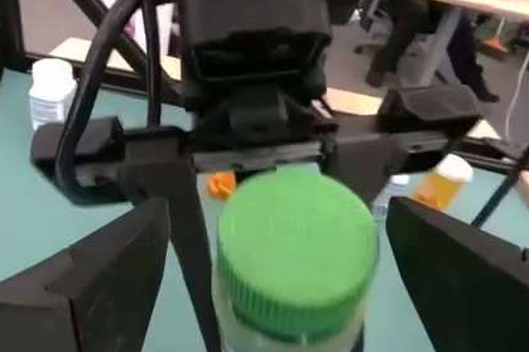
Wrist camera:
### Which way, right or left, should the bottle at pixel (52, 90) be shifted to be centred horizontally in the image?
right

### to bring the green cap at pixel (299, 241) to the bottle, closer to camera or farther from camera?
farther

### Which way, left or right, should the bottle be dragged across the image to reach the green cap at pixel (299, 241)?
right

### With the green cap at pixel (299, 241) as the reference, is the bottle down or up on screen?
up

